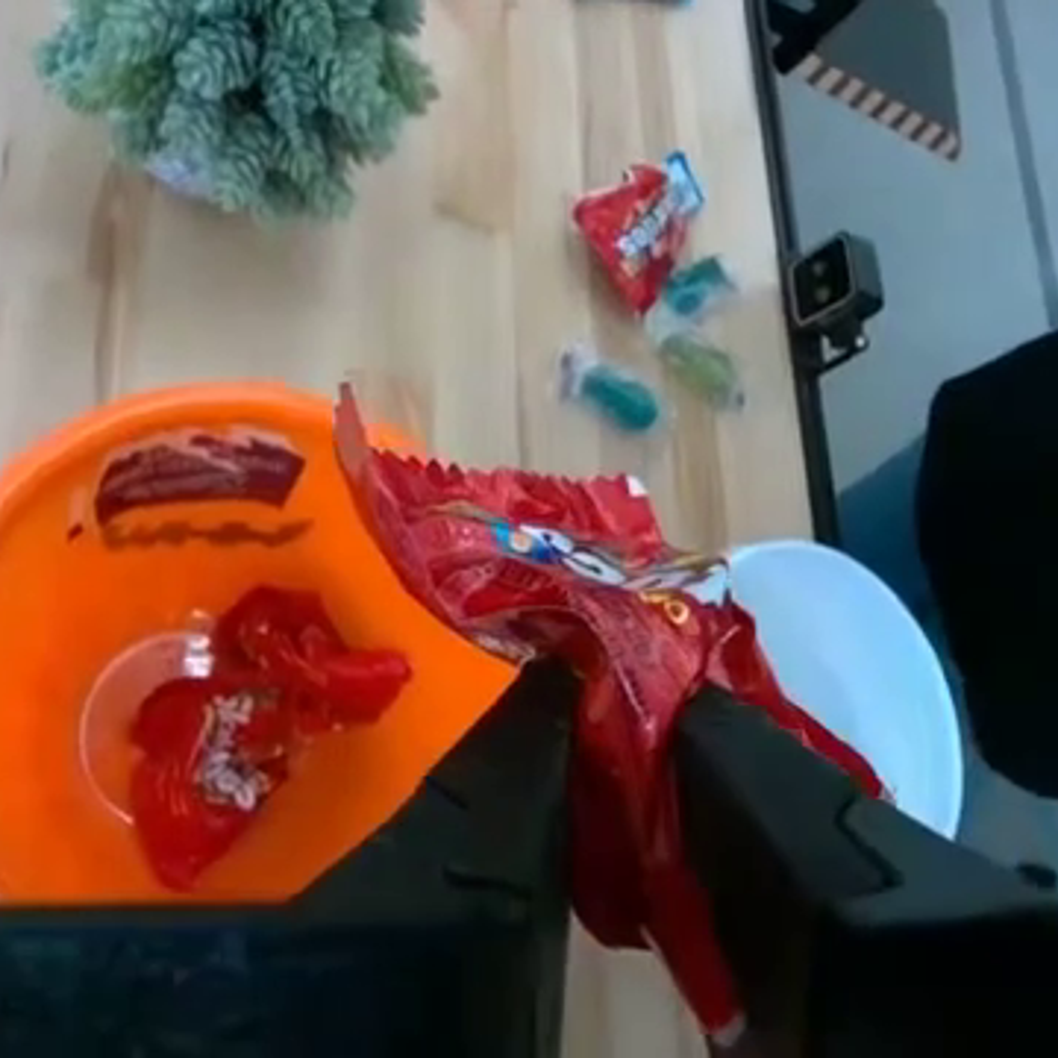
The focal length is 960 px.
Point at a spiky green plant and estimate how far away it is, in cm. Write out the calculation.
Pixel: (257, 92)
Edge pixels: (72, 108), (424, 108)
Size in the image = 424 − 72 = 352 px
True size ≈ 12.6 cm
Depth = focal length × true size / size in the image = 960 × 12.6 / 352 = 34.4 cm
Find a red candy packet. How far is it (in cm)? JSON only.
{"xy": [536, 559], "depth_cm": 11.7}
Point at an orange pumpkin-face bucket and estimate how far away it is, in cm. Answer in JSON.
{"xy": [171, 504], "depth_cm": 29.5}
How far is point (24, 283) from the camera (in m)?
0.37
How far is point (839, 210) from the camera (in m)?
2.02
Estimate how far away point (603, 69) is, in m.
0.56
